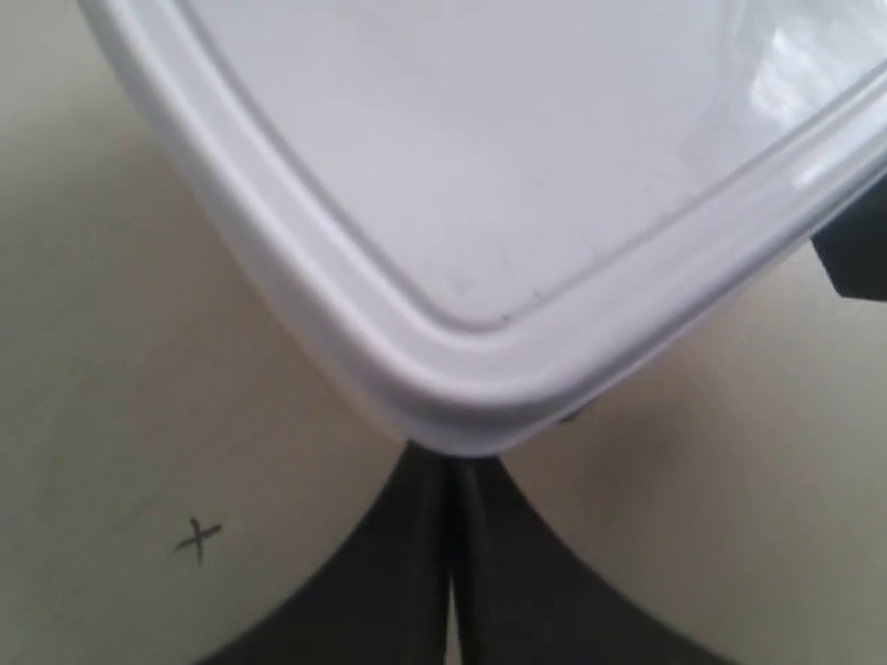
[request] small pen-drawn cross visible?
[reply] yes
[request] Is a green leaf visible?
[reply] no
